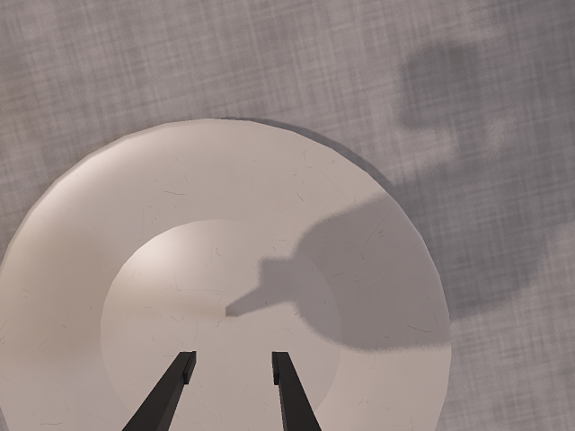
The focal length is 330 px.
Q: Work out how far the plate at (218, 285) is from the camera's viewpoint.
A) 75.9 centimetres
B) 37.7 centimetres
C) 18.7 centimetres
A: C
Q: How far is point (349, 389) from me, looking through this camera?
A) 40.7 centimetres
B) 9.4 centimetres
C) 4.5 centimetres
D) 19.5 centimetres
A: D
Q: What is the distance between the camera and point (58, 367)?
A) 9.0 centimetres
B) 17.7 centimetres
A: B
Q: From where this photo was taken, how far away is point (149, 222)?
A) 3.8 centimetres
B) 8.2 centimetres
C) 38.7 centimetres
D) 17.8 centimetres
A: D
Q: Report the point-to-point distance between point (58, 367) and the plate at (218, 285).
A) 10.5 centimetres
B) 2.7 centimetres
C) 5.3 centimetres
D) 1.4 centimetres
A: A
Q: What's the range from the camera to point (448, 25)?
A) 77.5 centimetres
B) 9.3 centimetres
C) 18.8 centimetres
D) 38.2 centimetres
A: C
Q: what is distance of point (249, 80) to the camera
A) 35.6 centimetres
B) 135.8 centimetres
C) 18.2 centimetres
D) 69.6 centimetres
A: C
